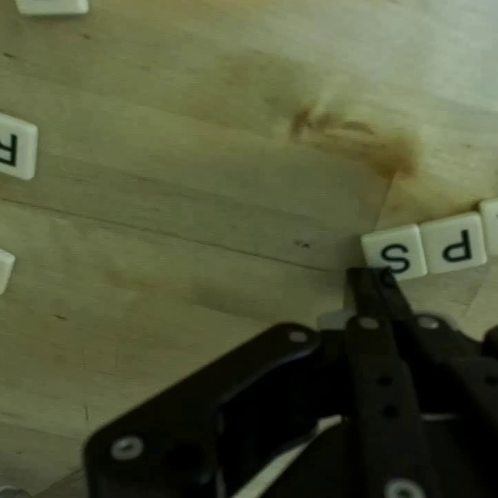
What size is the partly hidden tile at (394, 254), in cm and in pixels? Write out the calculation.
True size ≈ 1.9 cm
Opposite edges: (366, 261), (423, 249)
Size in the image = sqrt((423 - 366)^2 + (261 - 249)^2) = 58 px
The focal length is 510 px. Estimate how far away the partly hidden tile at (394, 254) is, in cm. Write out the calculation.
Distance from the camera = focal length * true size / size in the image = 510 * 1.9 / 58 = 16.7 cm
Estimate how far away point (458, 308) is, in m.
0.179
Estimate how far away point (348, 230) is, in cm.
16.8
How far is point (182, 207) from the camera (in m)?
0.169
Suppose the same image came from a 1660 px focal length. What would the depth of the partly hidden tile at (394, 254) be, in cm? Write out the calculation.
Distance from the camera = focal length * true size / size in the image = 1660 * 1.9 / 58 = 54.4 cm
